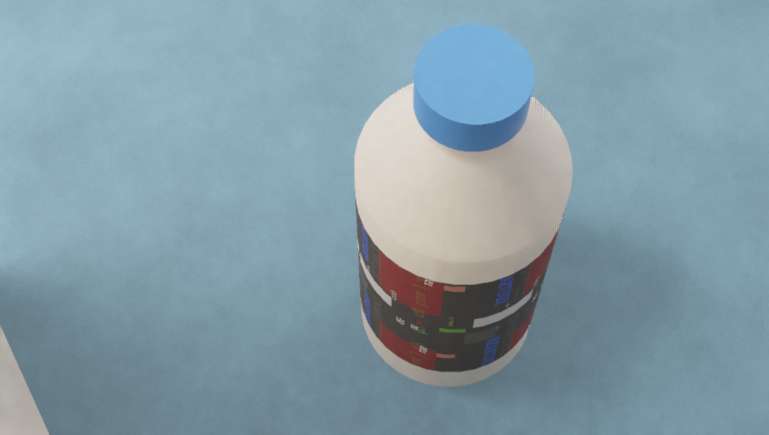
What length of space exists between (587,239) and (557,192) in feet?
0.385

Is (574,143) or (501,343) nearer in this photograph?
(501,343)

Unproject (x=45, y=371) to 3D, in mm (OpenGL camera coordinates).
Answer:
(-120, -54, -401)

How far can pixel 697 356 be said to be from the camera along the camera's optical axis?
1.323 ft

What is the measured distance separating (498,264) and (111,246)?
17.4 centimetres

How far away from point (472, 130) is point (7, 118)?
0.798ft

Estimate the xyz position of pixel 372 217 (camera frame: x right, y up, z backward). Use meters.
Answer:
(-0.003, 0.000, -0.314)

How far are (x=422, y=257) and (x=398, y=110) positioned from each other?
4.1 centimetres

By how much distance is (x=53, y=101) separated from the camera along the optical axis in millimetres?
453

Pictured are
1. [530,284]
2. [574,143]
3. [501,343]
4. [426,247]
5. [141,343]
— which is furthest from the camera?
[574,143]

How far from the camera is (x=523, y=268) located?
323 millimetres

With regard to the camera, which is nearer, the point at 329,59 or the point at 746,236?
the point at 746,236

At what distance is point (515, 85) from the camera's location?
0.920ft

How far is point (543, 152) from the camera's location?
0.305 meters

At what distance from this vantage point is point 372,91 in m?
0.455

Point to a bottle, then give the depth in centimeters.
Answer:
(458, 208), 29.9 centimeters

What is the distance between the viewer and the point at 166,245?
0.424m

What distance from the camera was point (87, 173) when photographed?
438 millimetres
